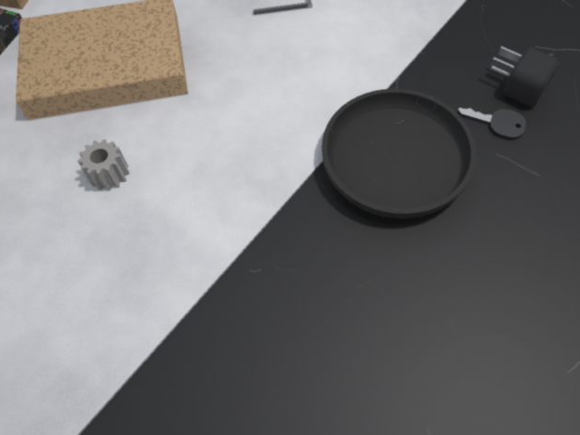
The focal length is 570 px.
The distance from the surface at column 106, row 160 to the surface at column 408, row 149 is 7.7 inches.
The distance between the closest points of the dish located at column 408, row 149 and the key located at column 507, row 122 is 0.6 inches.
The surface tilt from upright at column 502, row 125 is 90°.
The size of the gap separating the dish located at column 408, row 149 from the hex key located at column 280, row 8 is 4.3 inches.
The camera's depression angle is 60°.
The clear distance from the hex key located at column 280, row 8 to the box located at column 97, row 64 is 2.3 inches.
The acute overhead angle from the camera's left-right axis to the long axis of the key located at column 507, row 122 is 23°.
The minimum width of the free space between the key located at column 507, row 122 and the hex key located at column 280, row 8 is 5.8 inches.
